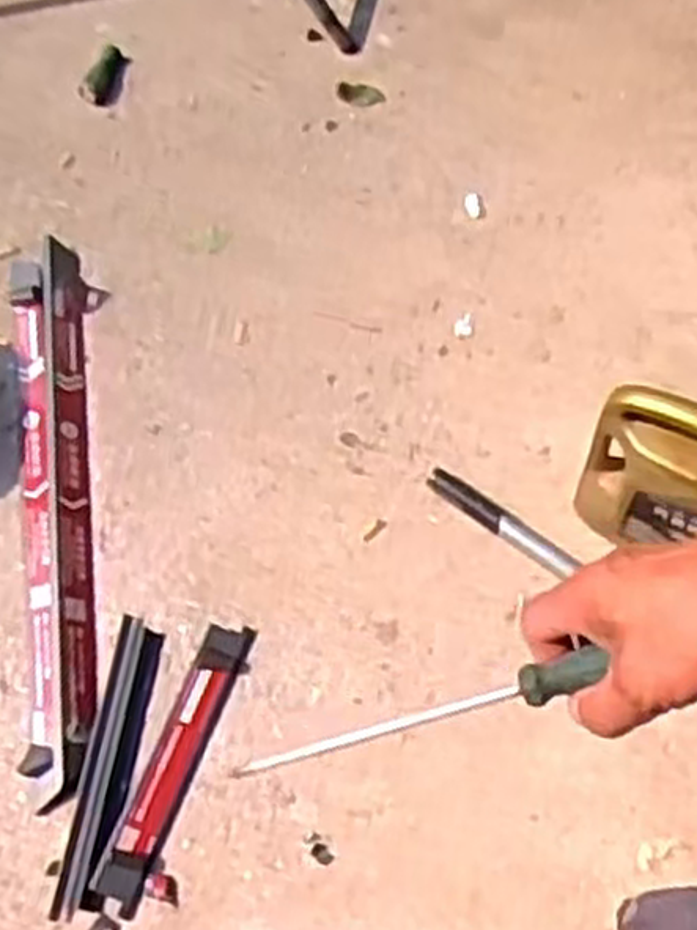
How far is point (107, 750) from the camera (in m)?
1.236
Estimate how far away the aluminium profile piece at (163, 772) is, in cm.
124.4
